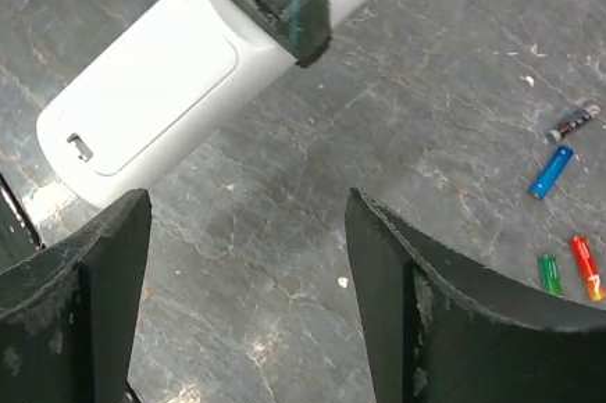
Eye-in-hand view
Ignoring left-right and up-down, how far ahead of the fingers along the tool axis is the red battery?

81 mm

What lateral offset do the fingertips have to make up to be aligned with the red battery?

227 mm right

